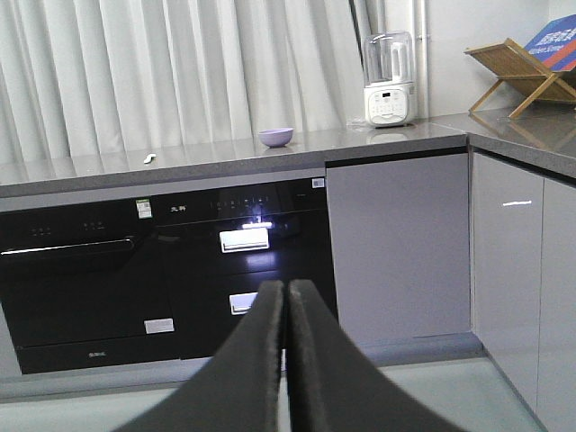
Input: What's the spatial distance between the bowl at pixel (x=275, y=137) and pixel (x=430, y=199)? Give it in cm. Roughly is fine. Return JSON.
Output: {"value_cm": 57}
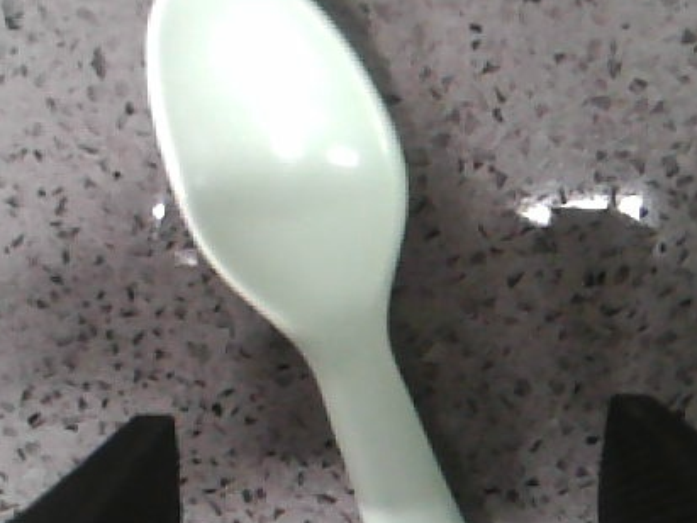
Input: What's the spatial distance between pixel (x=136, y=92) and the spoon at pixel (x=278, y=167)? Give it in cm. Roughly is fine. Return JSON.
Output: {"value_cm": 3}
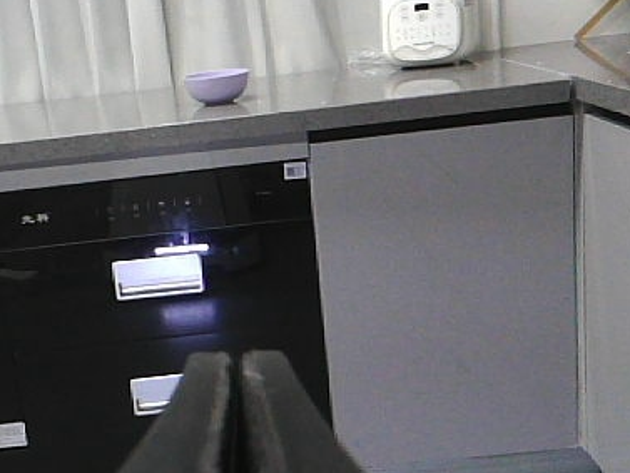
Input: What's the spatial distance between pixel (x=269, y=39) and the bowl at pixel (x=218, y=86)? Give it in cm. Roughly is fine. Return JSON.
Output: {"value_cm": 53}
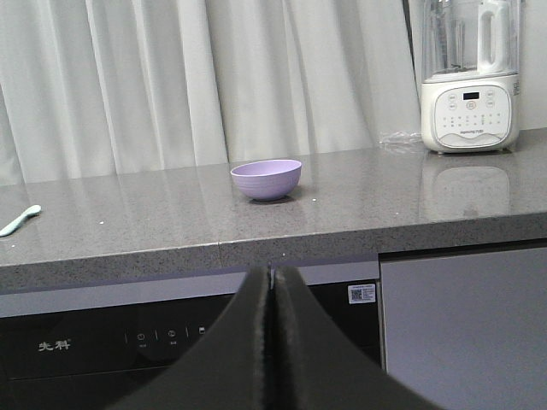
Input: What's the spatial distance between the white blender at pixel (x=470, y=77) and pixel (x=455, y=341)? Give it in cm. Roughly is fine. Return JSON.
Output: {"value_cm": 59}
